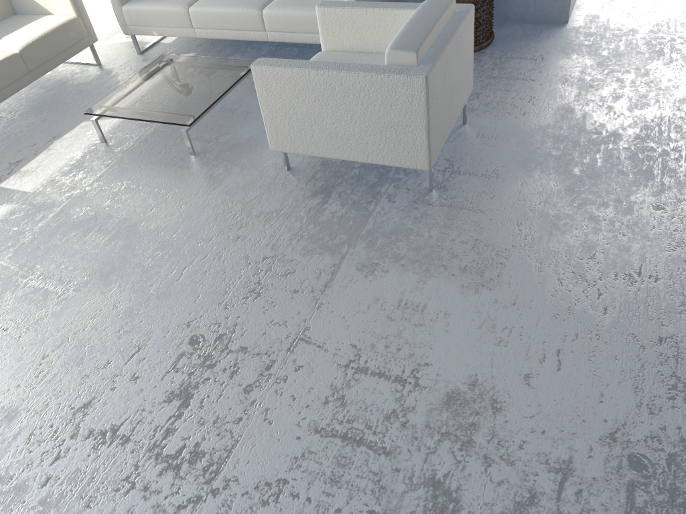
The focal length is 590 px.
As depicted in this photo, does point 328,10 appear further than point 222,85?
No

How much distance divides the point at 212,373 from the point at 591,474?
1255 millimetres

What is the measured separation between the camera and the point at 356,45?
9.98ft

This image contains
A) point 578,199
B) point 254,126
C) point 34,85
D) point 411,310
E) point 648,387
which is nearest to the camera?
point 648,387

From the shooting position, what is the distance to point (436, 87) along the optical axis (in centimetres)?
241

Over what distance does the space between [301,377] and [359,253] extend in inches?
25.2

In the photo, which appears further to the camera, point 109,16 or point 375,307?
point 109,16

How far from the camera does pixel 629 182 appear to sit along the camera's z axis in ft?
8.50

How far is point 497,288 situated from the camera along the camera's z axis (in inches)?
87.8

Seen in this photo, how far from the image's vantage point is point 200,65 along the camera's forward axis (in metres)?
3.63

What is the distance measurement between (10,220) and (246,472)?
2.00 meters

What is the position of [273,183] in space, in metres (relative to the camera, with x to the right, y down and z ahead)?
(-0.34, -0.37, 2.94)

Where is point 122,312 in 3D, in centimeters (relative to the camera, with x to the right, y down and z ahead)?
(-89, 22, 239)

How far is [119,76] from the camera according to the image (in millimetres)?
4149

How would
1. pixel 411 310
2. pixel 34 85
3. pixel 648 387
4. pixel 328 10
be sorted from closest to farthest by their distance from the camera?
pixel 648 387 → pixel 411 310 → pixel 328 10 → pixel 34 85

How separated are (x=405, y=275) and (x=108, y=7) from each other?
14.4 feet

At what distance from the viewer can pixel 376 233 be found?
8.38ft

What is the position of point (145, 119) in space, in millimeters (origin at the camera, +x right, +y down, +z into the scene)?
(-1063, -742, 3201)

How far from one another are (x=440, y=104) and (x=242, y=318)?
121 cm

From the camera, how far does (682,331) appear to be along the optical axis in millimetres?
1980

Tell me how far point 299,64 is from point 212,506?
1736mm

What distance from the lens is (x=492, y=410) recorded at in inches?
72.9

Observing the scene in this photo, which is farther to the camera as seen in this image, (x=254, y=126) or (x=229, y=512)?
(x=254, y=126)
